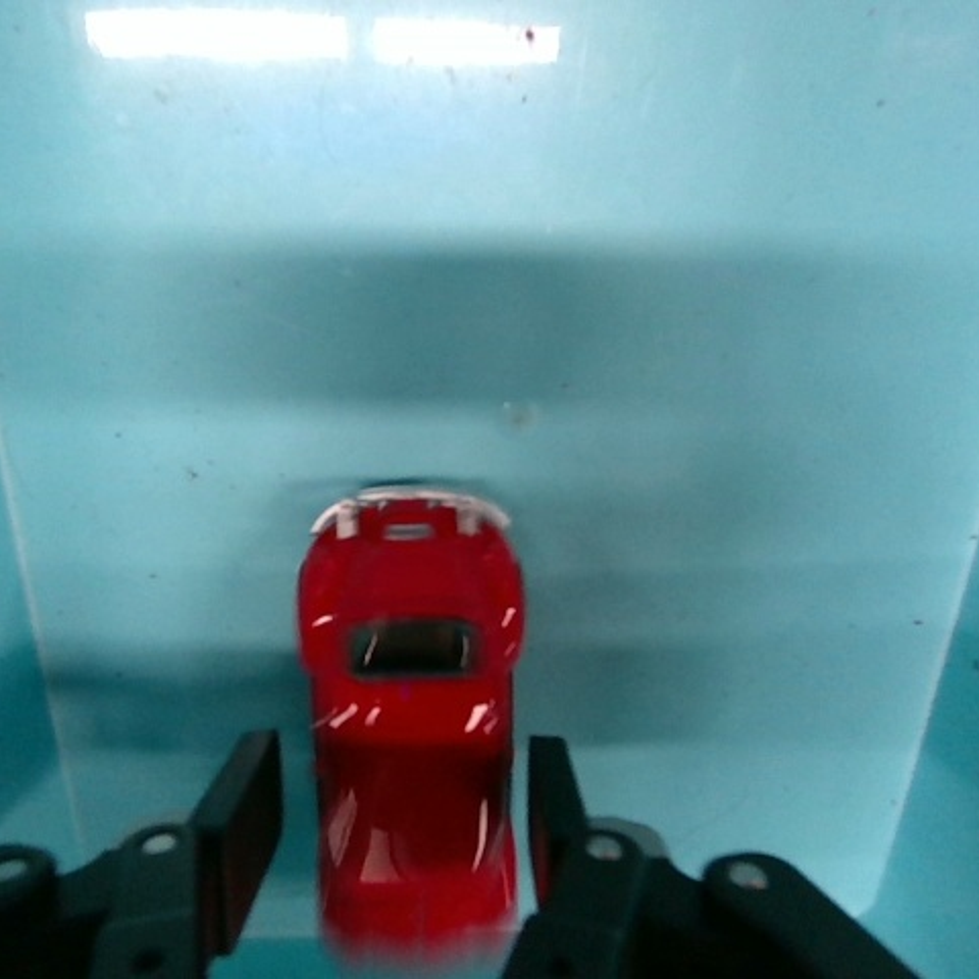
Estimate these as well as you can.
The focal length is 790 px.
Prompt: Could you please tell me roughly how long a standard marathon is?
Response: About 42 kilometres

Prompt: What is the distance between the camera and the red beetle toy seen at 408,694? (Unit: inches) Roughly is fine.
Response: About 6 inches.

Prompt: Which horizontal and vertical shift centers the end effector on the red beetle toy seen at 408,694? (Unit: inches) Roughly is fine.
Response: 0 inches to the right, 1 inch up.

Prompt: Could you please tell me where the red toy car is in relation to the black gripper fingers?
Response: The red toy car is between the two black gripper fingers.

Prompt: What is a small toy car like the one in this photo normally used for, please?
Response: Children's play or collecting

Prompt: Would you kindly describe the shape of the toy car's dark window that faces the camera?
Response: A rounded rectangle

